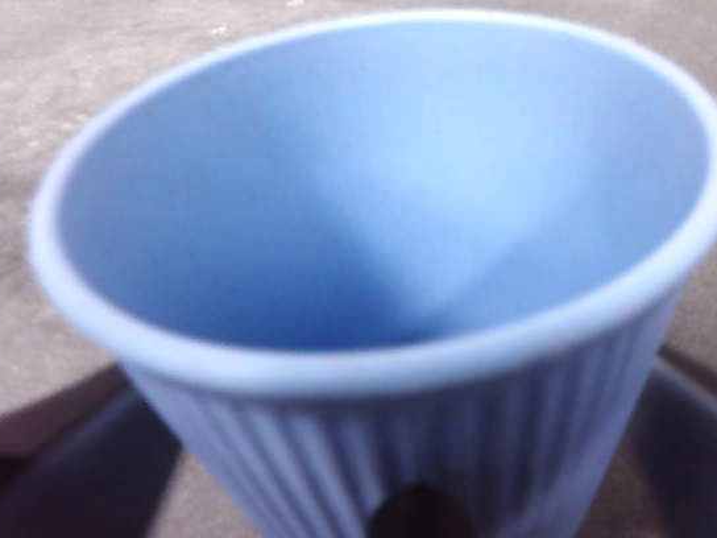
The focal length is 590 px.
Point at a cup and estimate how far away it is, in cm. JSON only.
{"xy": [389, 288], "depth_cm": 13.0}
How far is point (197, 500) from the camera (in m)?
0.151
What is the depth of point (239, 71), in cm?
10.1
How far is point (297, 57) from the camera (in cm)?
10.6
